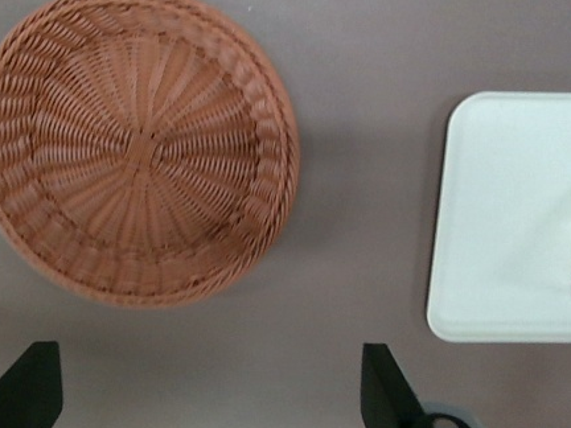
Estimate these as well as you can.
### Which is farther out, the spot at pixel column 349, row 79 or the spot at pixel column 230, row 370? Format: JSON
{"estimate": "spot at pixel column 230, row 370"}

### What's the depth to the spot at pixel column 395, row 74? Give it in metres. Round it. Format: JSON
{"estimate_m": 0.49}

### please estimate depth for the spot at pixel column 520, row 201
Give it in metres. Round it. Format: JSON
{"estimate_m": 0.53}

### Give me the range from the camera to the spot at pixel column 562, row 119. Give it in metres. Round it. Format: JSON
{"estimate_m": 0.51}

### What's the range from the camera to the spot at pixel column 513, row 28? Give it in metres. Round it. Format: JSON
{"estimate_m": 0.48}

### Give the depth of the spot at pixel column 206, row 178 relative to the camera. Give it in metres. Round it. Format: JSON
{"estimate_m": 0.49}

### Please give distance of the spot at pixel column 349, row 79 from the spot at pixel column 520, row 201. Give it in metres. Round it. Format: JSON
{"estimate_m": 0.21}

